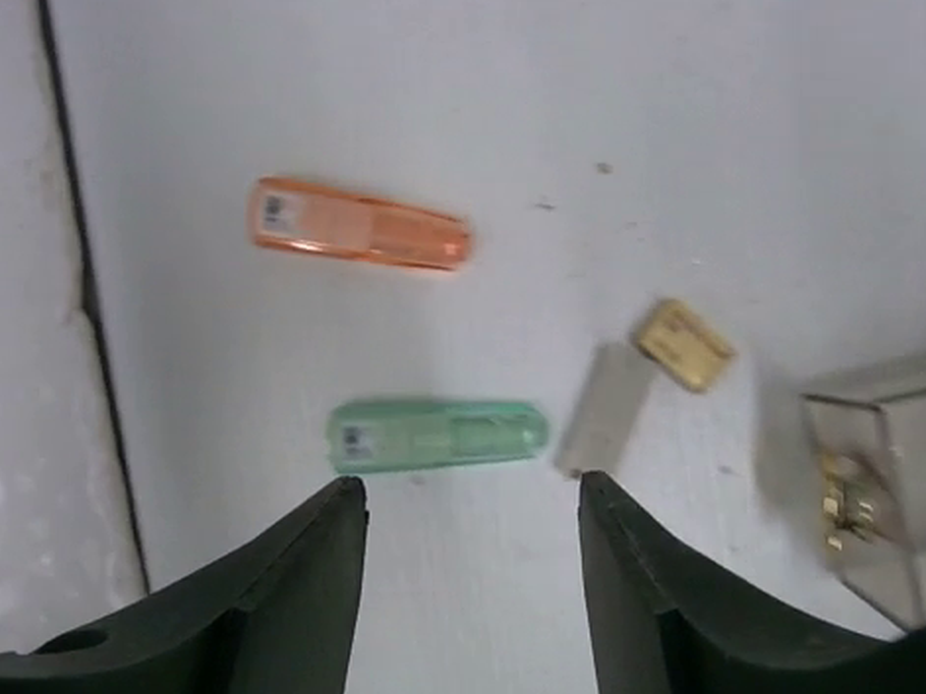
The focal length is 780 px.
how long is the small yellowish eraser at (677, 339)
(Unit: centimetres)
3.5 centimeters
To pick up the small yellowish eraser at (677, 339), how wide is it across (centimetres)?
2.2 centimeters
